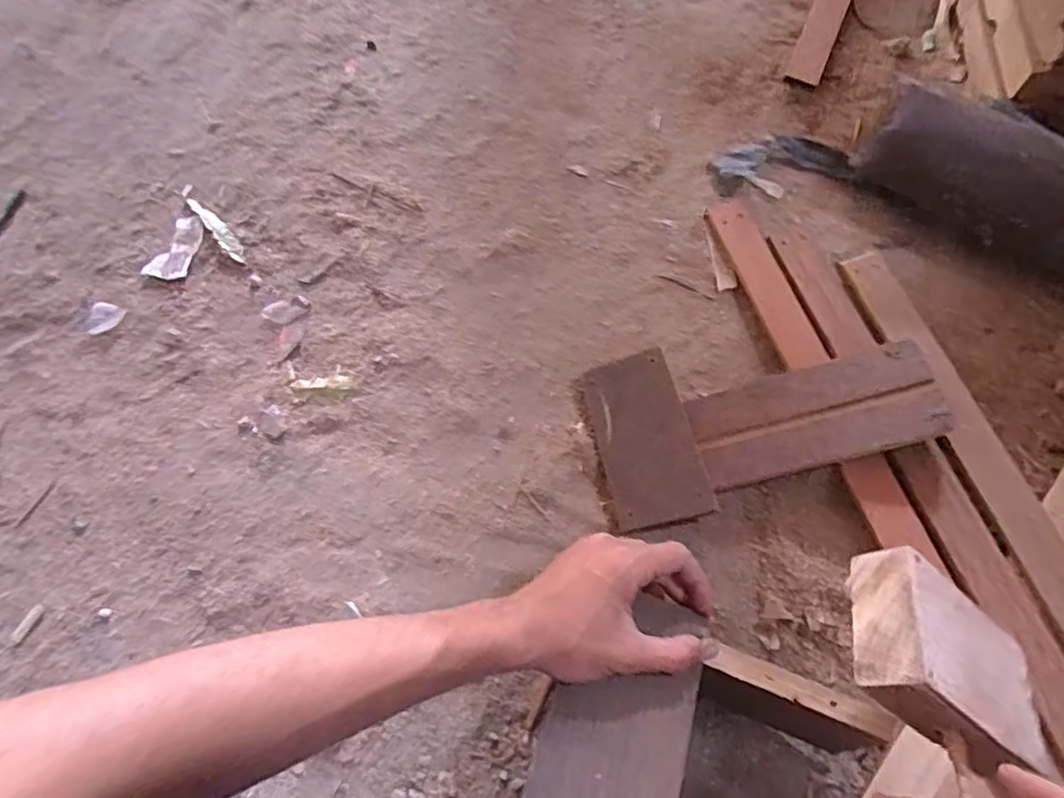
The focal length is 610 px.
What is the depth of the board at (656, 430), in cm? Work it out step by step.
Edges: (615, 361), (669, 524)
Actual size ≈ 14.4 cm
Apparent size = √((669 - 615)² + (524 - 361)²) = 172 px
Distance from the camera = focal length · actual size / apparent size = 610 · 14.4 / 172 = 51.1 cm
